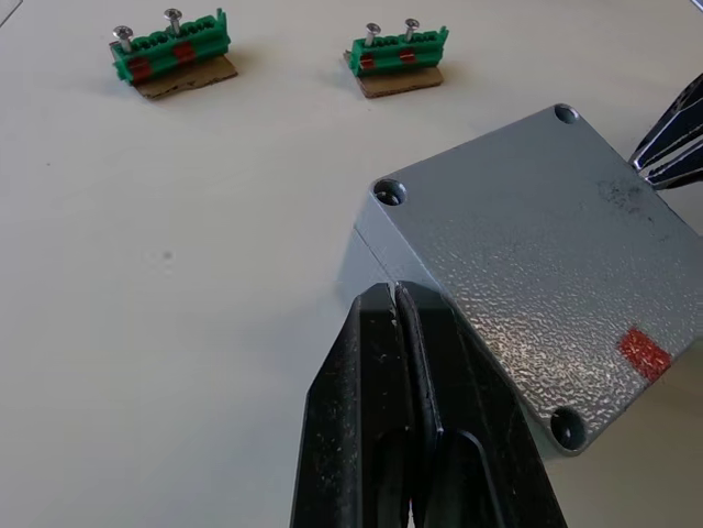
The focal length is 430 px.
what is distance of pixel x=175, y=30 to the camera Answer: 16.9 cm
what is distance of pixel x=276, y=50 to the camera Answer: 20.1 cm
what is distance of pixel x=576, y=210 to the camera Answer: 11.0 cm
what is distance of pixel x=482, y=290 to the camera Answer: 9.4 cm
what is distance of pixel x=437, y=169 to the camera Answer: 10.6 cm
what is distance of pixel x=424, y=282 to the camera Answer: 9.6 cm
